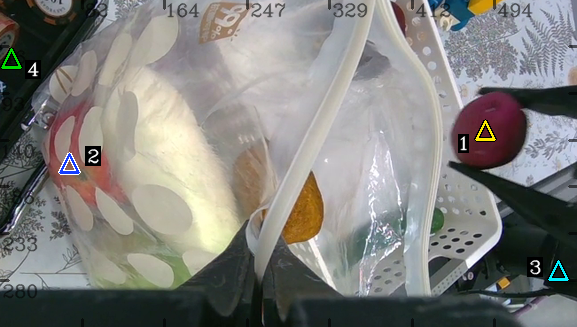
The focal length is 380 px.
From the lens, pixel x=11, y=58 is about 262 millimetres away.
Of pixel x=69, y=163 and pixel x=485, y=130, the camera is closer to pixel x=69, y=163.
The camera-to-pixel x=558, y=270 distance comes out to 424 millimetres.
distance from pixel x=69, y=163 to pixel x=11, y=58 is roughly 133 millimetres
